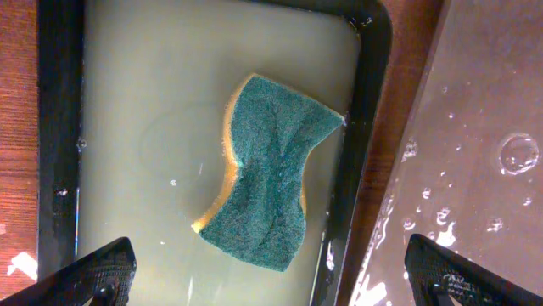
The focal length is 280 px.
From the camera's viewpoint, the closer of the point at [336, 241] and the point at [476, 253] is the point at [336, 241].
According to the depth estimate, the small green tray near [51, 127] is 15.6 cm from the camera.
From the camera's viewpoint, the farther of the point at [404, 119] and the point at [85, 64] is the point at [404, 119].
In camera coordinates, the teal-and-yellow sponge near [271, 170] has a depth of 17.7 cm.
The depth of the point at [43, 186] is 15.7 cm.
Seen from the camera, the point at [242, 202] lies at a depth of 17.9 cm.
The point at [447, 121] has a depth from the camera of 21.2 cm.
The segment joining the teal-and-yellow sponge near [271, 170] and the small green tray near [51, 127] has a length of 13.1 cm.
